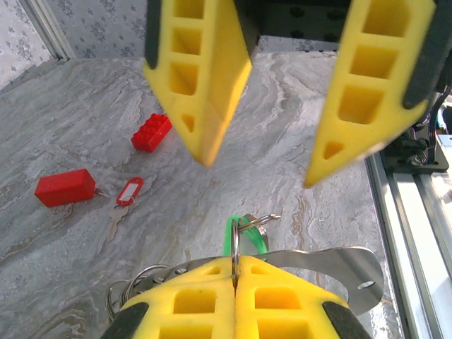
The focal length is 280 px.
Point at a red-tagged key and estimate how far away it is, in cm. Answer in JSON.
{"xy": [128, 195], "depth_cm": 35.3}
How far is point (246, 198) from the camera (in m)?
0.334
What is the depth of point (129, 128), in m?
0.456
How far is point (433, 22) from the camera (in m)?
0.069
